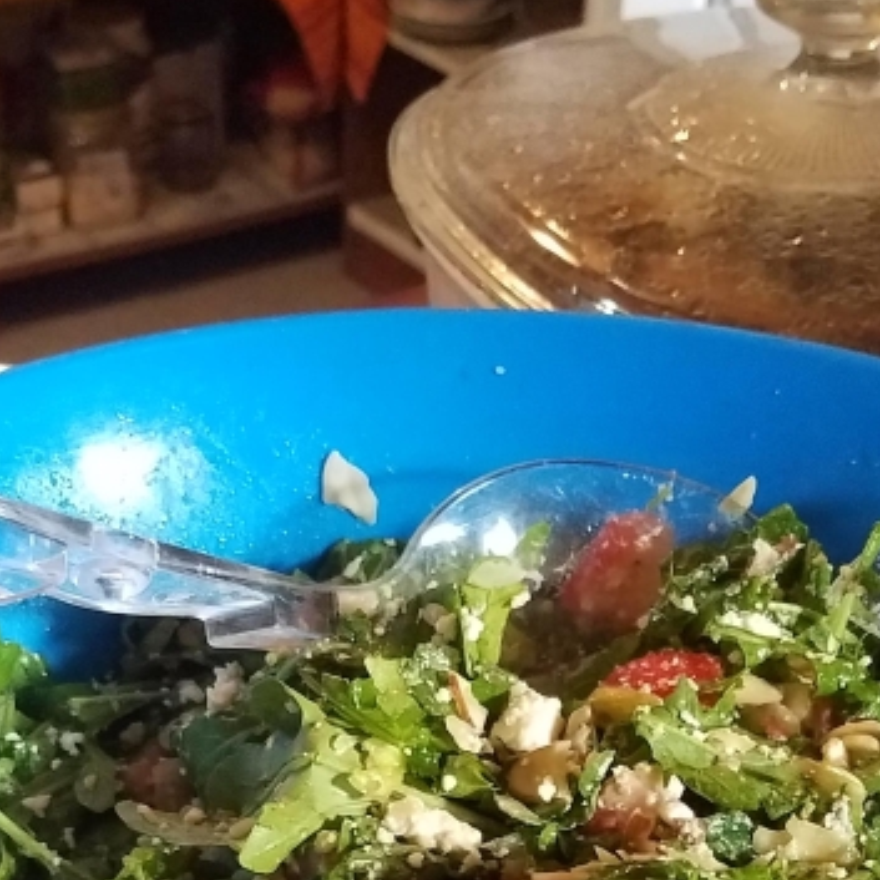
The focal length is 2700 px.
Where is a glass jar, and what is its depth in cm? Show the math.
Location: (93, 135)
Endpoints: (81, 43), (105, 225)
Size in the image = √((105 − 81)² + (225 − 43)²) = 184 px
Physical size ≈ 25.1 cm
Distance = focal length × physical size ÷ size in the image = 2700 × 25.1 ÷ 184 = 368.3 cm
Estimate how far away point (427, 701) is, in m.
1.839
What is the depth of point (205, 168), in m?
3.825
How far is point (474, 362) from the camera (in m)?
1.915
